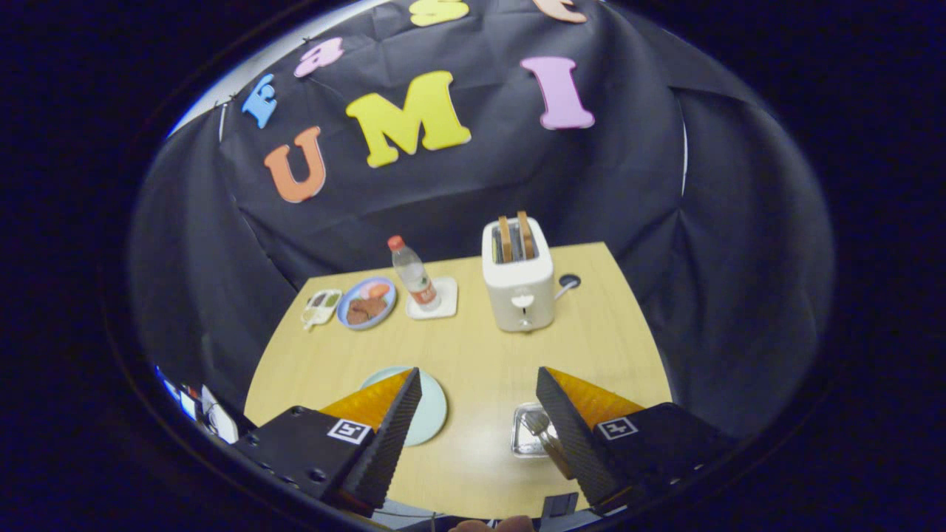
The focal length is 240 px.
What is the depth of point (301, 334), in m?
0.573
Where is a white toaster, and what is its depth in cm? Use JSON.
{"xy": [518, 284], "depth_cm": 37.9}
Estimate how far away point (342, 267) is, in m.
0.900
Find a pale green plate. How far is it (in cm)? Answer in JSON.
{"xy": [432, 410], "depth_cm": 35.8}
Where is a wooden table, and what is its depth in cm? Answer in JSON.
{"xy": [480, 347], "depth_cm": 47.0}
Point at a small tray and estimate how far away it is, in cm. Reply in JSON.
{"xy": [321, 307], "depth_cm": 64.1}
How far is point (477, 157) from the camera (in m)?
0.627
